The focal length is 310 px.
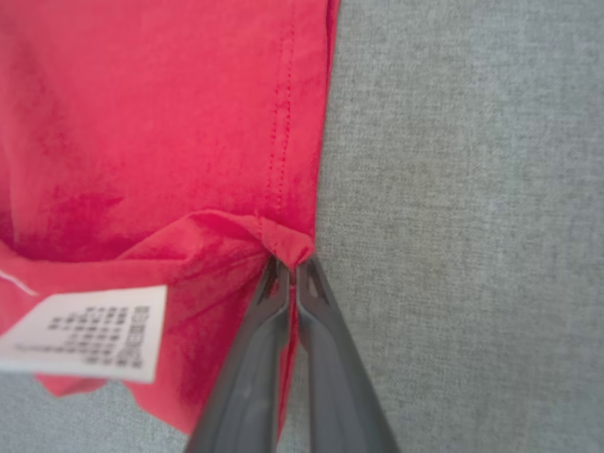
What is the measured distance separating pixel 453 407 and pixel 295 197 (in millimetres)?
83

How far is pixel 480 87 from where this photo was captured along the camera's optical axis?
97 millimetres

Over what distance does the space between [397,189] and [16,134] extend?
0.147m

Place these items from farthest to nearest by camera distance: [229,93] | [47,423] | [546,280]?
[47,423], [229,93], [546,280]

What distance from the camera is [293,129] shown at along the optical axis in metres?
0.105

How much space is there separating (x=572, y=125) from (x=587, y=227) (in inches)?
1.21

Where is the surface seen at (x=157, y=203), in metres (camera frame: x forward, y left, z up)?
(0.115, 0.054, 0.009)

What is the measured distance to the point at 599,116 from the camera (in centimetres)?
8.9

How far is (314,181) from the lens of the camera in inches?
4.06

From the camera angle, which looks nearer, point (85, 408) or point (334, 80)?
point (334, 80)

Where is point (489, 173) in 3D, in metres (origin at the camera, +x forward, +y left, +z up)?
(0.094, -0.058, 0.016)

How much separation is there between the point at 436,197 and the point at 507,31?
59 millimetres

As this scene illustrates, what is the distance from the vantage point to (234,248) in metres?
0.101

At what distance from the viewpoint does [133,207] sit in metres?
0.118

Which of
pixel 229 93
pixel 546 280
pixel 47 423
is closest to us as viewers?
pixel 546 280

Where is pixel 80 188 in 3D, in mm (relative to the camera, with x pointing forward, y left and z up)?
(120, 87, 15)

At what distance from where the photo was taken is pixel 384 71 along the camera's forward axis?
0.339 ft

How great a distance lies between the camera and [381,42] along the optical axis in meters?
0.104

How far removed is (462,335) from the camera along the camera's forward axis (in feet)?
0.311

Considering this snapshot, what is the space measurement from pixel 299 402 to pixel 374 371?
0.028 metres

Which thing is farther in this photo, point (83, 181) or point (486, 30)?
point (83, 181)

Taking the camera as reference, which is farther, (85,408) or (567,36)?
(85,408)

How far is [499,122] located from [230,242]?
9.3cm
